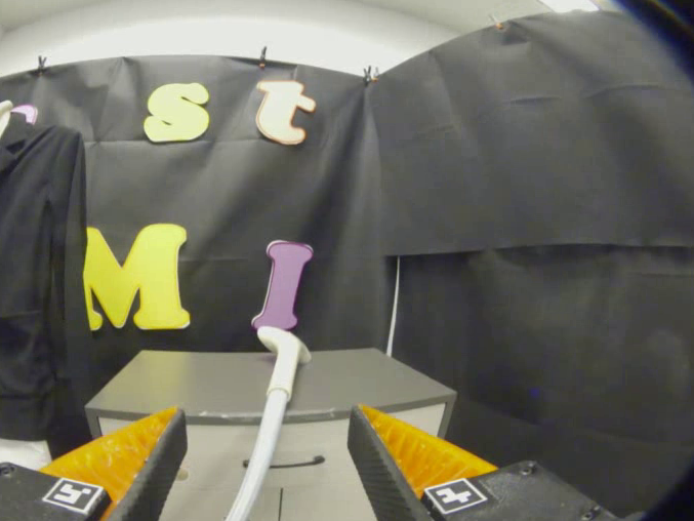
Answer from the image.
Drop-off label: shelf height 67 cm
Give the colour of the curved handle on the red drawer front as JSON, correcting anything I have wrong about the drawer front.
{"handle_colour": "black", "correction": "the drawer front is off-white, not red"}

Tell me how far into the scene the black jacket at (3, 299) sits, measured from the camera. I need it in cm.
26.2

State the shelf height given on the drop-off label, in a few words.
67 cm

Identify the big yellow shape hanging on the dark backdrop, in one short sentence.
It is a yellow letter M.

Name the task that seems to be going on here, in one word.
Unclear

